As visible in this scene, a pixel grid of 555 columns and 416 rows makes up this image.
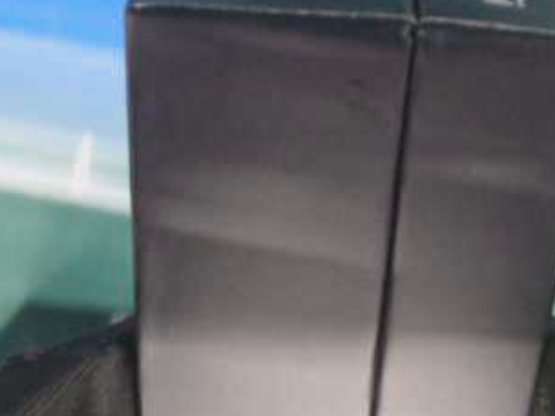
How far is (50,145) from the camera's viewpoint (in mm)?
329

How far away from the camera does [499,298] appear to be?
0.127m

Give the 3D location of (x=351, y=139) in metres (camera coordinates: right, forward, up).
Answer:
(0.007, 0.114, 0.007)

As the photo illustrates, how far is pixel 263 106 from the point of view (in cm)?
11.2

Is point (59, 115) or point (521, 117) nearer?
point (521, 117)

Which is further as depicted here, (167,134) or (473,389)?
(473,389)

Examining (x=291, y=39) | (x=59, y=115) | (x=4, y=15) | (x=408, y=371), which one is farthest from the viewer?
(x=4, y=15)

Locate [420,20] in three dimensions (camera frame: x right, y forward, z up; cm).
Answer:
(1.3, 10.8, 1.7)

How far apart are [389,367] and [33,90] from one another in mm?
263

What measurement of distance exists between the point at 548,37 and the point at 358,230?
0.027 meters

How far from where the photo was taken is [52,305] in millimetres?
474

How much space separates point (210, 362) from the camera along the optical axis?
13.1 cm

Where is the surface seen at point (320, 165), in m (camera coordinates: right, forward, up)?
(0.004, 0.116, 0.004)

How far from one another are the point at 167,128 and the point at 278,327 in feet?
0.089

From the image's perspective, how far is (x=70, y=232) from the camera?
0.469 m

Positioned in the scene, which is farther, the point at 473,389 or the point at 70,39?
the point at 70,39

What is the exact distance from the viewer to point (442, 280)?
0.411 feet

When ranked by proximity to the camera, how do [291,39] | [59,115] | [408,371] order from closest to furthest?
[291,39], [408,371], [59,115]

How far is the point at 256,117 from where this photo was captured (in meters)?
0.113

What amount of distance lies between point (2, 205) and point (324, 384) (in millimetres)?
354

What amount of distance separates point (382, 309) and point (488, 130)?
24mm

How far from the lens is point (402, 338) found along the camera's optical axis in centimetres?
13.0

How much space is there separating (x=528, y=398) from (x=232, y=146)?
48 mm
